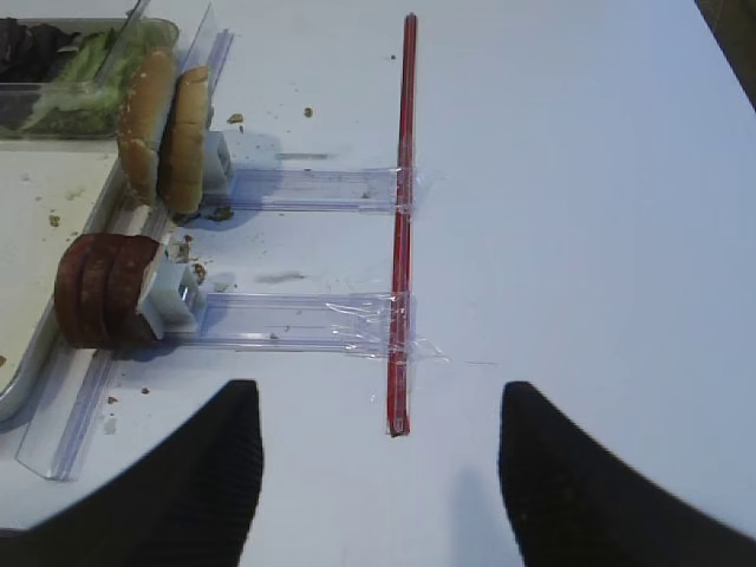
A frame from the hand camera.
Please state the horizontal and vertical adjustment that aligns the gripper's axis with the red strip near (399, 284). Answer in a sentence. The sideways and vertical offset from the gripper's axis to the red strip near (399, 284) is 1 inch to the right and 3 inches down.
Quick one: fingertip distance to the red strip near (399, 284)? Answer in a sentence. Distance from the claw tips to the red strip near (399, 284) is estimated at 9 inches.
